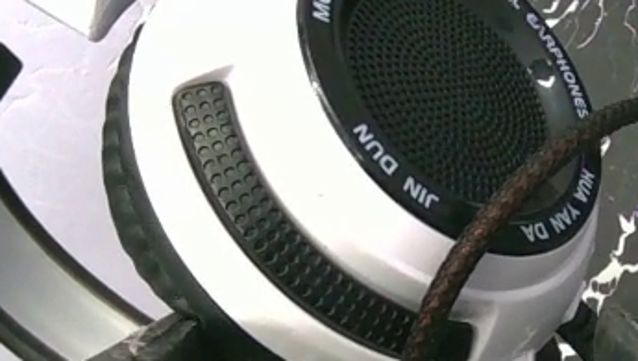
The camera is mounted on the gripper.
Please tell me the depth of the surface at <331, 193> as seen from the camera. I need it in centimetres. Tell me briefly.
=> In this image, the depth of the surface at <331, 193> is roughly 13 cm.
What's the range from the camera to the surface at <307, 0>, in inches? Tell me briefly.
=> The range from the camera to the surface at <307, 0> is 5 in.
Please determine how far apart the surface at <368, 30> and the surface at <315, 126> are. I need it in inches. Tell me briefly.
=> The Euclidean distance from the surface at <368, 30> to the surface at <315, 126> measures 1 in.
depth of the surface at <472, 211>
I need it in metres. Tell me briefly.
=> The z-distance from the camera to the surface at <472, 211> is 0.13 m.
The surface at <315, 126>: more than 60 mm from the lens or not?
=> Yes.
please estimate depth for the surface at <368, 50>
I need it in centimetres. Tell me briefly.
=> The estimated depth of the surface at <368, 50> from the camera is 14 cm.
